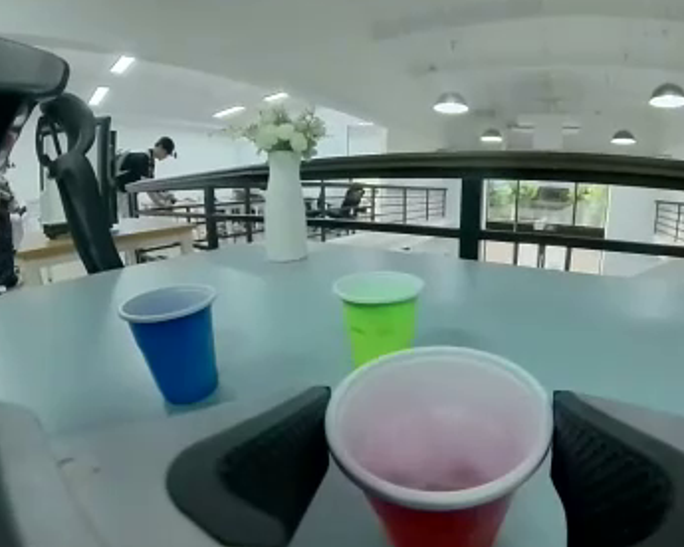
the spot at (647, 62) z distance from camera (cm): 237
the spot at (425, 0) distance from lens (cm): 316
farthest of the spot at (199, 266) and the spot at (683, 40): spot at (683, 40)
measured depth of the spot at (274, 80) (cm): 391
the spot at (516, 0) camera range (cm): 262
